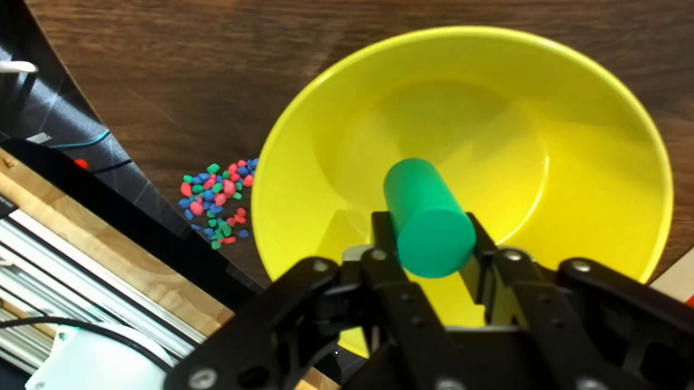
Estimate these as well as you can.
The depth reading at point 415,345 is 0.080 meters.
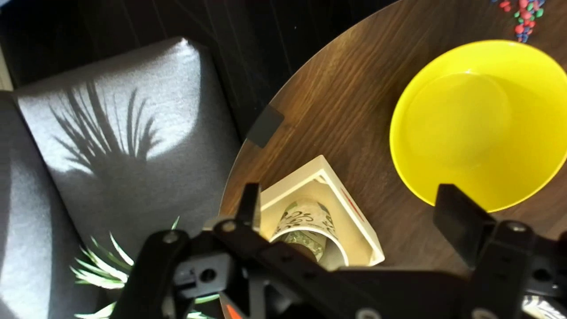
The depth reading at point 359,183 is 0.416 meters.
